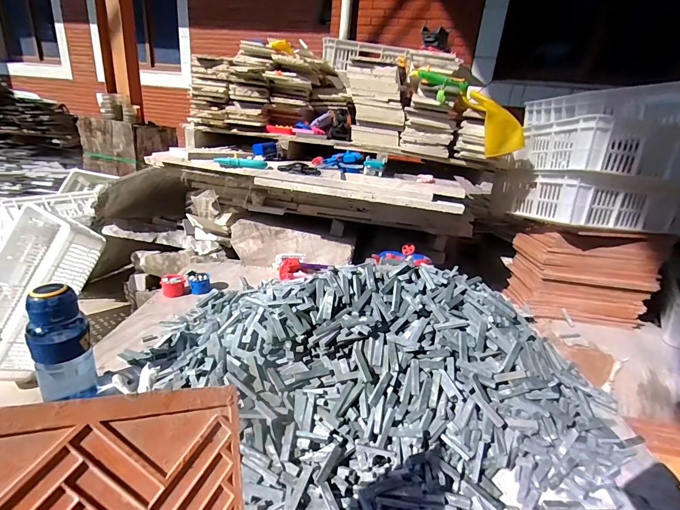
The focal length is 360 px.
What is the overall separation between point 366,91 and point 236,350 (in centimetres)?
80.0

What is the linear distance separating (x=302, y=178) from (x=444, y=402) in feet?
2.224

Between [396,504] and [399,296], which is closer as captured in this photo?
[396,504]

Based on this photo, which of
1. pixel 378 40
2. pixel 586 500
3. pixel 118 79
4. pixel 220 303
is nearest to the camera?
pixel 586 500

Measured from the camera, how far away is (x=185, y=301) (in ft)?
3.453

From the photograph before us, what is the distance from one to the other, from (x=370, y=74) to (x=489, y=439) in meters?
0.936

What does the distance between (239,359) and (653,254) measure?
1.334 meters

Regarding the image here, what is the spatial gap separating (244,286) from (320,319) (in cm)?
55.8

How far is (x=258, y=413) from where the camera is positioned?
590 millimetres

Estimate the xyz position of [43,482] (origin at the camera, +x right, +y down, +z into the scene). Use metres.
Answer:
(-0.173, 0.133, 0.210)

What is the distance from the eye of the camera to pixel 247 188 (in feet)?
3.700

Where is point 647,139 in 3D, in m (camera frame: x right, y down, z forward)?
(0.824, -0.311, 0.965)

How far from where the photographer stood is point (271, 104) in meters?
1.129

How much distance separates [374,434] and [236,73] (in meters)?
1.070

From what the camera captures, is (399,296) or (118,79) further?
(118,79)

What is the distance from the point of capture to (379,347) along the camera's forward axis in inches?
26.44

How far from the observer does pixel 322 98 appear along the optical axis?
1182mm

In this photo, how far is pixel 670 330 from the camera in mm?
1252

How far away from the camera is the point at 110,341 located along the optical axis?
0.847 metres

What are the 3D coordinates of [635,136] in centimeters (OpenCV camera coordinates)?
(80.3, -32.1, 97.6)

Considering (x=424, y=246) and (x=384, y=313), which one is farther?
(x=424, y=246)

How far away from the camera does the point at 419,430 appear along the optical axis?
23.17 inches

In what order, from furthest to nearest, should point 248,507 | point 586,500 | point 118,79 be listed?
point 118,79 → point 586,500 → point 248,507
